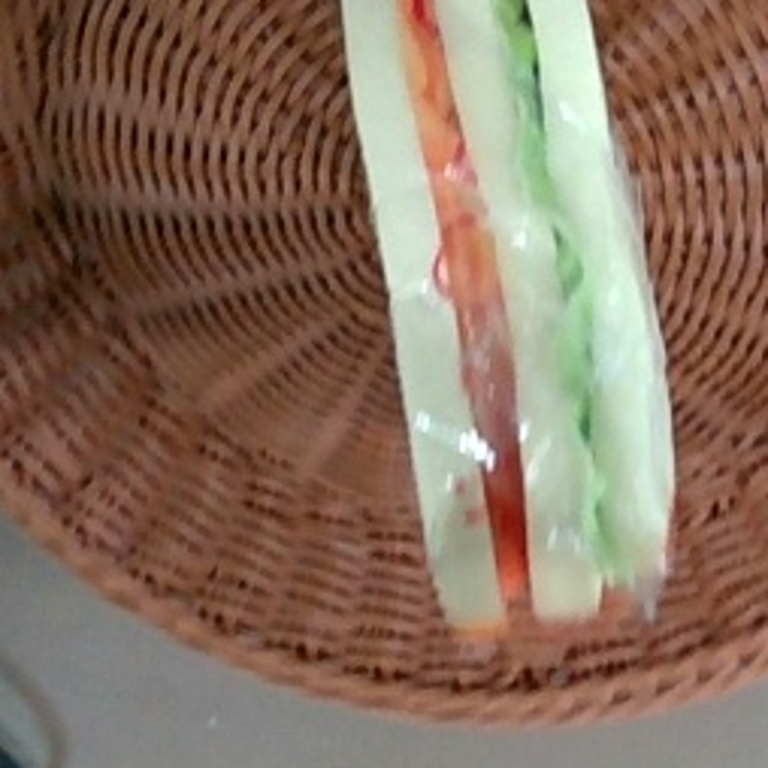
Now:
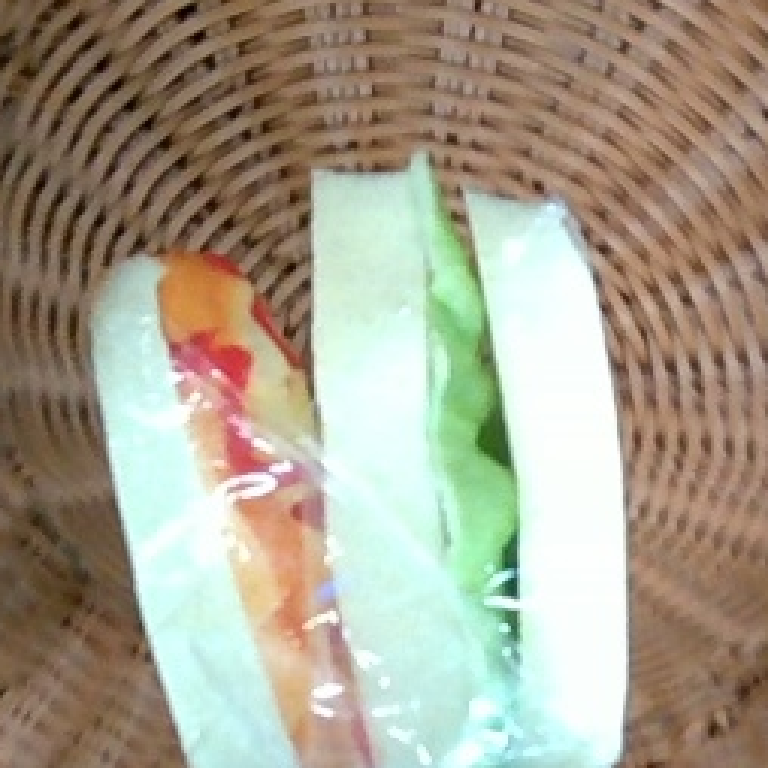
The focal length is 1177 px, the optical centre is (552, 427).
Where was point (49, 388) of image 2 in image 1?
[129, 204]
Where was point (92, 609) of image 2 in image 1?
[165, 410]
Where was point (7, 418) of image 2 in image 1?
[90, 234]
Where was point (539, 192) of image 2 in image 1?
hidden
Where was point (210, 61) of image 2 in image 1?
out of view
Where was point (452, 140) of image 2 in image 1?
out of view
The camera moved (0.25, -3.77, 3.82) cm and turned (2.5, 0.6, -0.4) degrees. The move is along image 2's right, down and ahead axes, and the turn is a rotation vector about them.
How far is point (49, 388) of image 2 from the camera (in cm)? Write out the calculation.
Match in image 1: (129, 204)
Lens distortion: small
Corrected for the turn = (129, 204) rotated by (-2.5, -0.6, 0.4) degrees = (120, 253)
Shift in y = 253 - 388 = -135 px
Pixels from centre = 253 - 427 = -174 px
Depth = (focal length × move down - pixels from centre × move ahead) / shift = (1177 × (-3.77) - (-174) × 3.82) / (-135) = (-4437.29 - (-664.68)) / (-135) = -3772.61 / (-135) = 27.9 cm
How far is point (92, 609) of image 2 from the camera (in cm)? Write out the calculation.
Match in image 1: (165, 410)
Lens distortion: small
Corrected for the turn = (165, 410) rotated by (-2.5, -0.6, 0.4) degrees = (151, 459)
Shift in y = 459 - 609 = -150 px
Pixels from centre = 459 - 427 = 32 px
Depth = (focal length × move down - pixels from centre × move ahead) / shift = (1177 × (-3.77) - 32 × 3.82) / (-150) = (-4437.29 - 122.24) / (-150) = -4559.53 / (-150) = 30.4 cm
